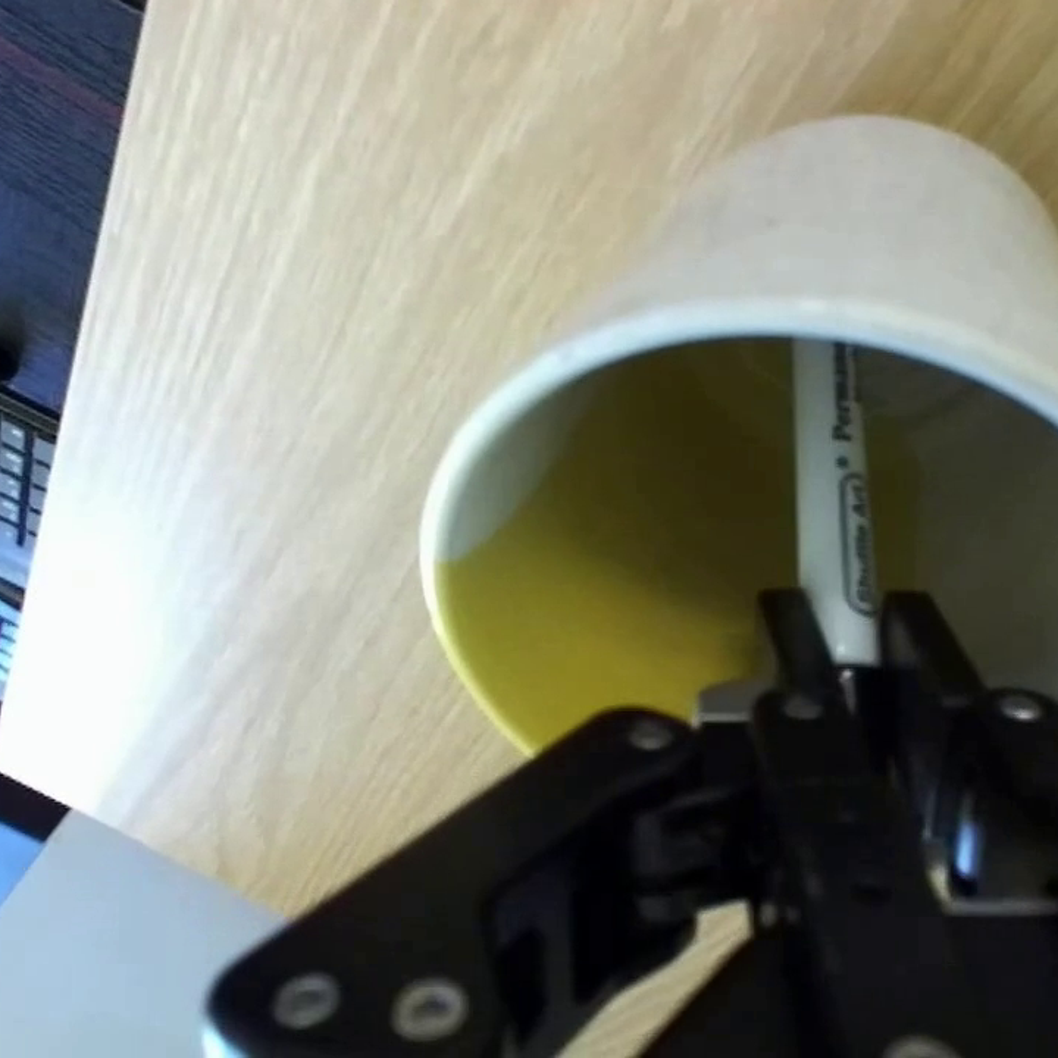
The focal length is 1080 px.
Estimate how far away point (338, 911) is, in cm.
9.2
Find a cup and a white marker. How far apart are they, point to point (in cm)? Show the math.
Cup: pixel (866, 237), depth ≈ 12.7 cm
White marker: pixel (832, 468), depth ≈ 17.0 cm
Difference across the image ≈ 2.5 cm
Depth difference = 17.0 − 12.7 = 4.3 cm
Straight-line distance = √(difference across the image² + depth difference²) = √(2.5² + 4.3²) = 5.0 cm
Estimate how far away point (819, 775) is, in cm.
10.7
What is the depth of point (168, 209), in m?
0.236
